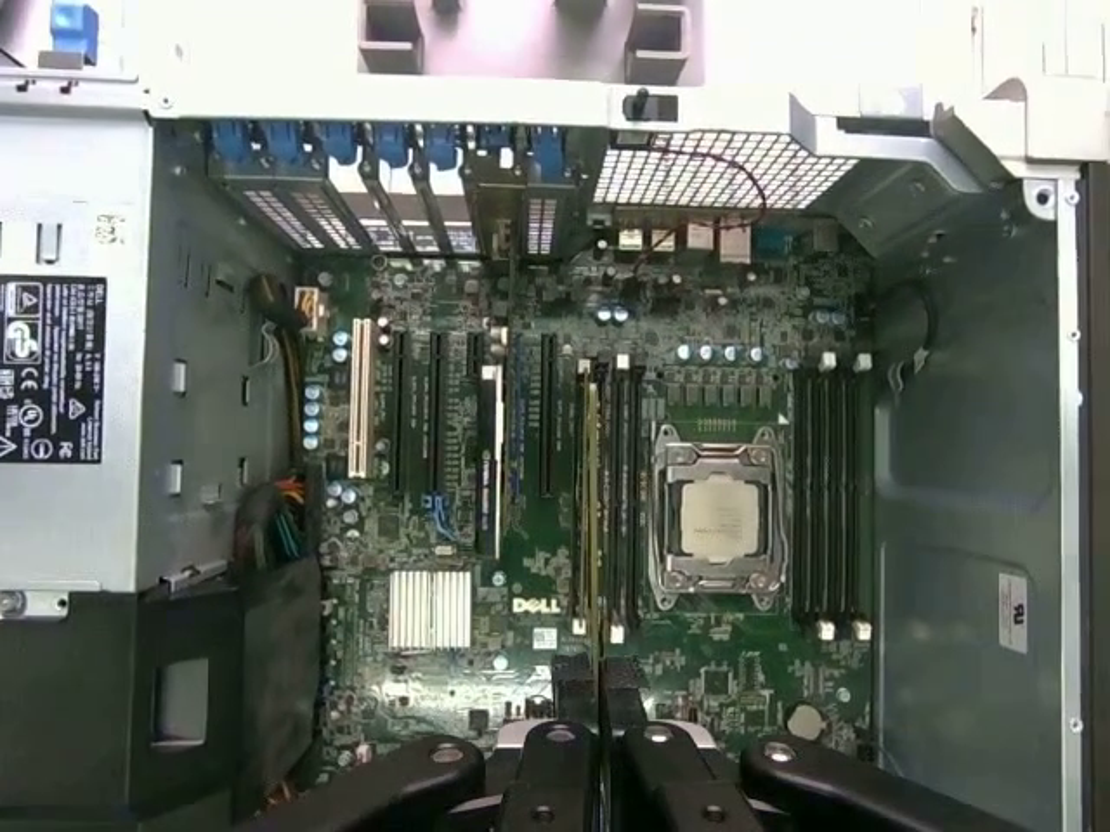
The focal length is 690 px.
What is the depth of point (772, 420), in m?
0.391
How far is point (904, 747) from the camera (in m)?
0.360
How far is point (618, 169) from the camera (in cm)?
31.0
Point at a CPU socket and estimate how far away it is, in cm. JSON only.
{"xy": [718, 533], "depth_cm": 38.0}
